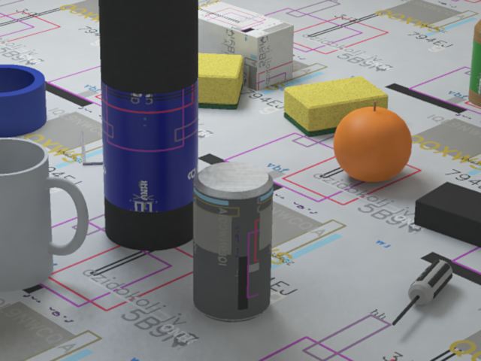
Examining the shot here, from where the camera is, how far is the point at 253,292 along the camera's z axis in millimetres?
1224

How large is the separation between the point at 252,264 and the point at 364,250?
17.7cm

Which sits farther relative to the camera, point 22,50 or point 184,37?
point 22,50

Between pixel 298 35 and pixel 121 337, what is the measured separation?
2.512 ft

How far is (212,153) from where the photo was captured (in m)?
1.547

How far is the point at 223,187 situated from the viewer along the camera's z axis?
3.900 feet

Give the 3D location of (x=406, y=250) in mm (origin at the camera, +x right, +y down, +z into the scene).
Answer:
(154, 64, 1356)

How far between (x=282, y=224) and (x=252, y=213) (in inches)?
8.36

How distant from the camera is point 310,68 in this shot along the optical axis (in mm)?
1780

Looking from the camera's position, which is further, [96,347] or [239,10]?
[239,10]

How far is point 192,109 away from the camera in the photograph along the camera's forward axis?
1.313m

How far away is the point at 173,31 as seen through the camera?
4.145 feet

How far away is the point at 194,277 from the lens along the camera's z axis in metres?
1.240

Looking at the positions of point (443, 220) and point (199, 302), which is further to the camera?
point (443, 220)

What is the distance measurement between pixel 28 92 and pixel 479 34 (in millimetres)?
506

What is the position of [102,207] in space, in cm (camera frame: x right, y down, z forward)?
(-13.4, 2.6, 142.8)

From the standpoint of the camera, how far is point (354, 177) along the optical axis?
147.8cm
